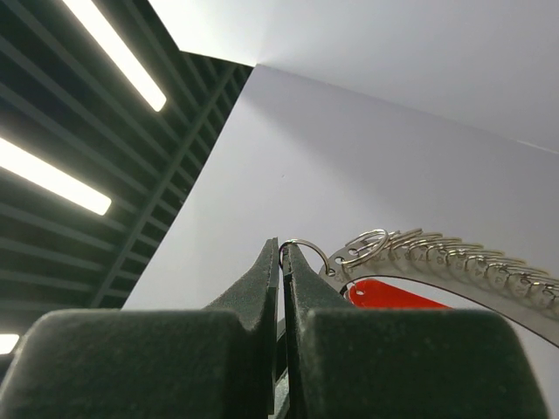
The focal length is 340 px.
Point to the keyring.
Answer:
(454, 257)

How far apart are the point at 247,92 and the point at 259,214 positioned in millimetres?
353

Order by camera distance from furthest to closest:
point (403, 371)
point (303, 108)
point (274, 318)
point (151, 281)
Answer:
point (303, 108) > point (151, 281) > point (274, 318) > point (403, 371)

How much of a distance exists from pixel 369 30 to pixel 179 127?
1956mm

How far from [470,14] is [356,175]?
1.274 feet

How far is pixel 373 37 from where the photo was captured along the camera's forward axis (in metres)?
0.70

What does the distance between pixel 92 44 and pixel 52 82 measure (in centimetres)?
27.5

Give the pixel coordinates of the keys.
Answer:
[384, 296]

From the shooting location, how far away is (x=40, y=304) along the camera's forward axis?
1.92 m

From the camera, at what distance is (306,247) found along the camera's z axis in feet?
2.65

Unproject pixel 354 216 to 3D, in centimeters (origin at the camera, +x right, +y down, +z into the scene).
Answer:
(16.3, 0.7, 81.4)

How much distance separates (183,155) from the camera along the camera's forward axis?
252.4 centimetres

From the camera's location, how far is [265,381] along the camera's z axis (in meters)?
0.06

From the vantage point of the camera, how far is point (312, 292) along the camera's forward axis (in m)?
0.09

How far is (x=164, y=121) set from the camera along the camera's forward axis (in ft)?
7.39

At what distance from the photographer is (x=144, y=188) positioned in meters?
2.31

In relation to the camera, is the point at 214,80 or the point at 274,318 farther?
the point at 214,80

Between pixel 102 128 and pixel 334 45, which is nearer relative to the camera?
pixel 334 45

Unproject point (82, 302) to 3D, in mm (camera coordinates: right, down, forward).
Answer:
(-1307, 570, 2186)
